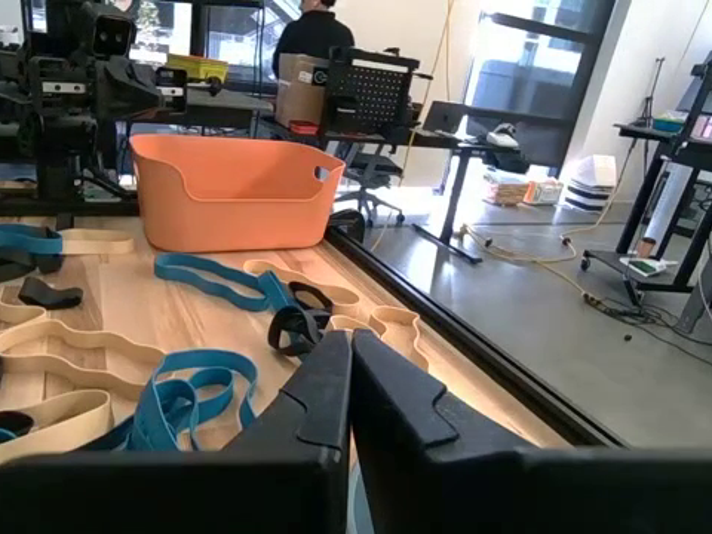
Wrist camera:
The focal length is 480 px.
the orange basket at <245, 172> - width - 24.8 centimetres
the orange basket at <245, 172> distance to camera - 76.8 centimetres
